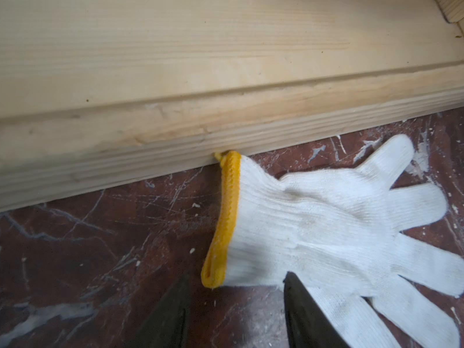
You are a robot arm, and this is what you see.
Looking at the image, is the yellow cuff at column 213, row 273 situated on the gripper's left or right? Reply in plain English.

To bring the tool in line with the yellow cuff, nudge it left.

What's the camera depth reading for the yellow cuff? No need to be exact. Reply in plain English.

From the look of it, the yellow cuff is 10 centimetres from the camera.

